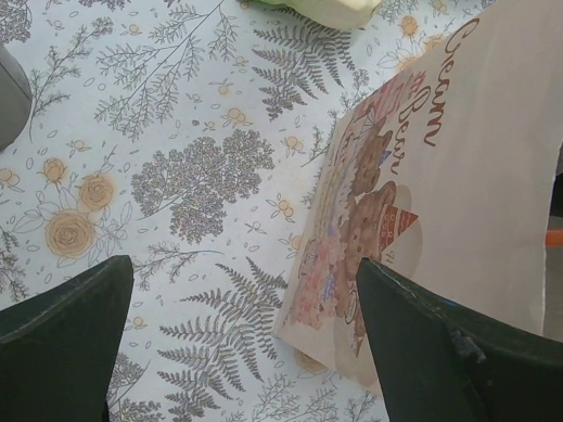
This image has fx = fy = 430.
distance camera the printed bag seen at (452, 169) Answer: about 18.7 cm
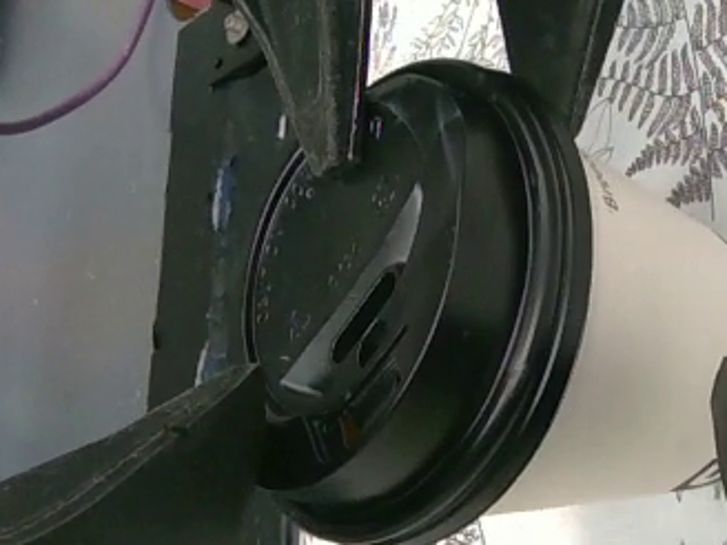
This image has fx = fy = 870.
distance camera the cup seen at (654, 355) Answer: about 14.9 cm
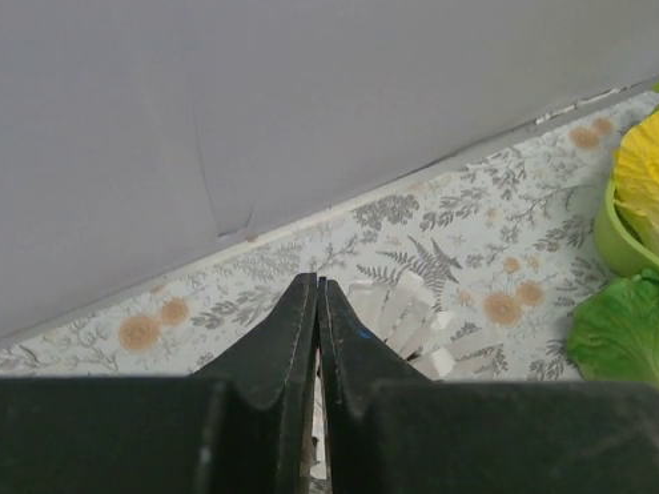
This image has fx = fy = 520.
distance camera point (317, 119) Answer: about 49.5 cm
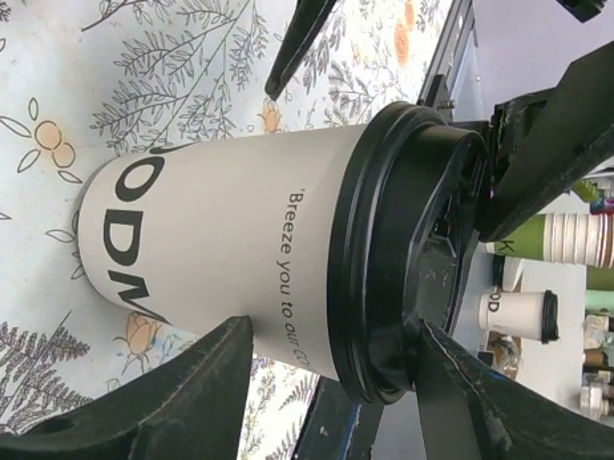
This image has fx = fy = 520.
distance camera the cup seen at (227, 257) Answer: about 14.5 cm
